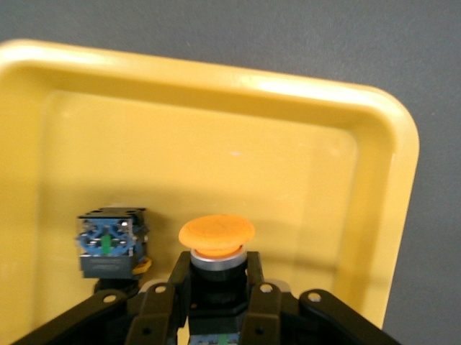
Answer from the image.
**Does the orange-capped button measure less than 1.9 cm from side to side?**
nope

